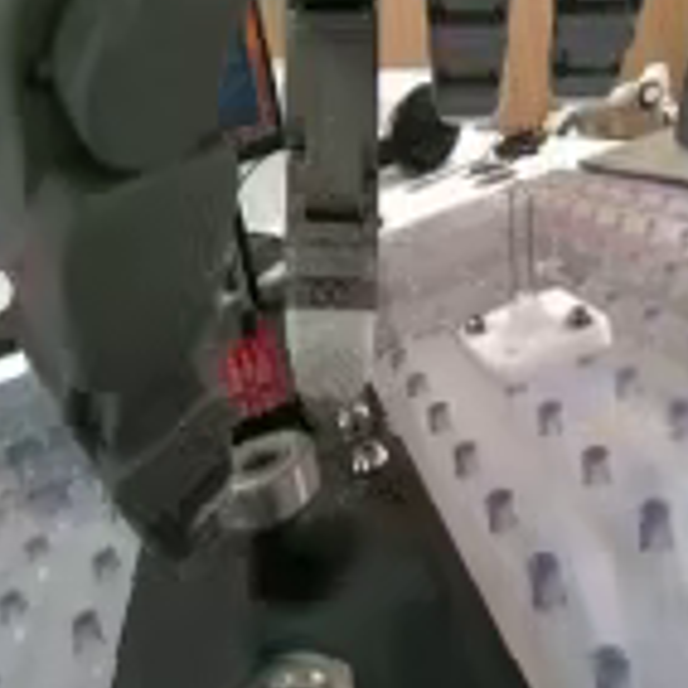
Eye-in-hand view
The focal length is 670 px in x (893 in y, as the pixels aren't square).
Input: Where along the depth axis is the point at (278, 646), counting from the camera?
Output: Estimated at 12.0 centimeters.
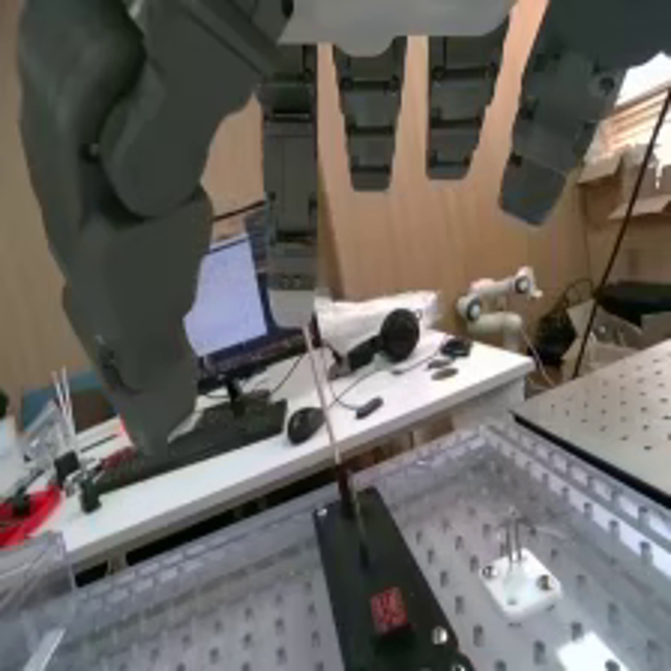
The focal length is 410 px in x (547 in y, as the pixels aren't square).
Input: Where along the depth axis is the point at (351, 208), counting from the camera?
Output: Estimated at 248.3 centimeters.
